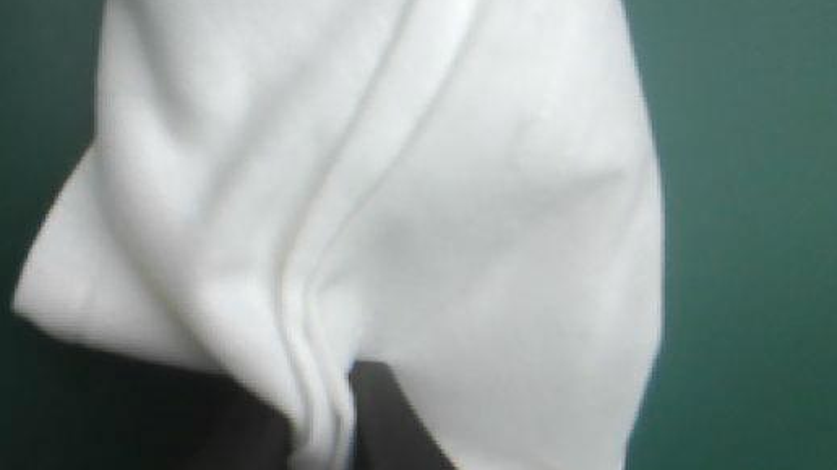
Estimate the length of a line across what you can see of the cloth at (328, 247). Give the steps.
True span ≈ 10.2 cm
Opposite edges: (33, 247), (661, 247)
Apparent span = 661 − 33 = 628 px
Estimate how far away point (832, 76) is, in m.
0.159
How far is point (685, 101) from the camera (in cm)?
15.1
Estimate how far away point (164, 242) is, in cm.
11.1
